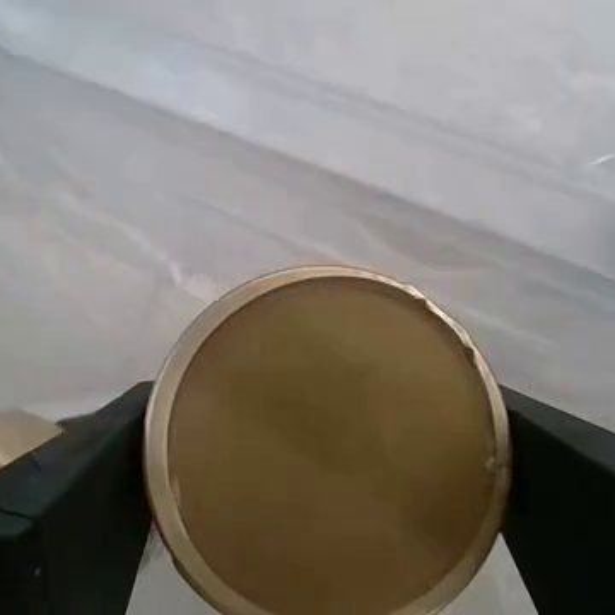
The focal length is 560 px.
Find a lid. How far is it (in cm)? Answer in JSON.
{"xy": [330, 445], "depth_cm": 9.2}
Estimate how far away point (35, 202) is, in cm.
25.0
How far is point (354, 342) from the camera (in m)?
0.096
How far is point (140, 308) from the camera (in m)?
0.237
